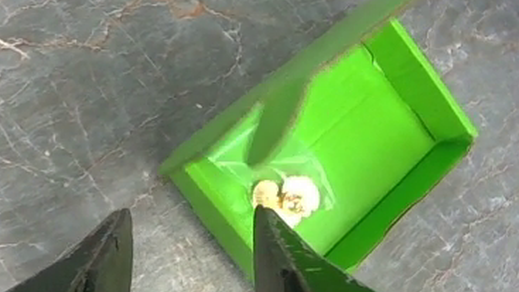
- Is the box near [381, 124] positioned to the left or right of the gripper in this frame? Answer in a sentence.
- In the photo, the box near [381, 124] is found to the right of the gripper.
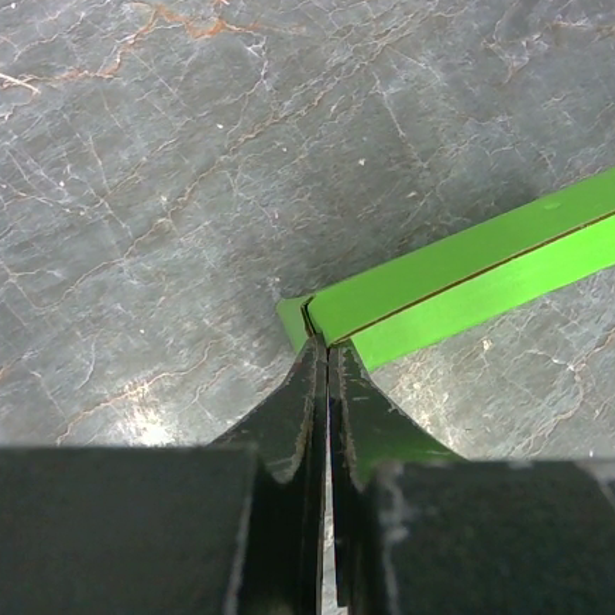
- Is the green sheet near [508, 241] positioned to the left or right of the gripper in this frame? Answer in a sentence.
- In the photo, the green sheet near [508, 241] is found to the right of the gripper.
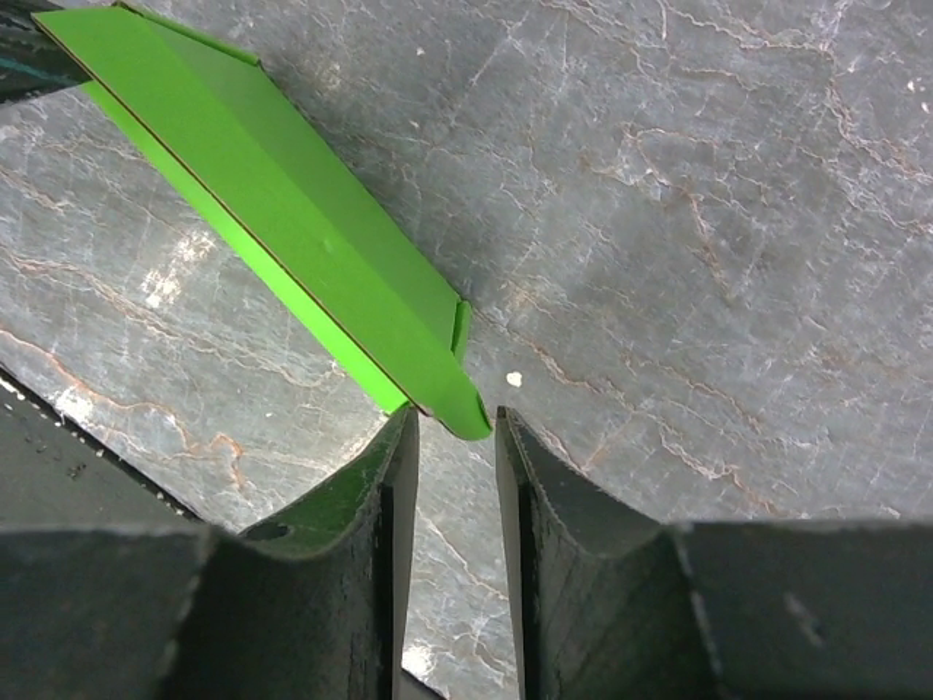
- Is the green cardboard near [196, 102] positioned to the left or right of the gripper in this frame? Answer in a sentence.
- In the photo, the green cardboard near [196, 102] is found to the left of the gripper.
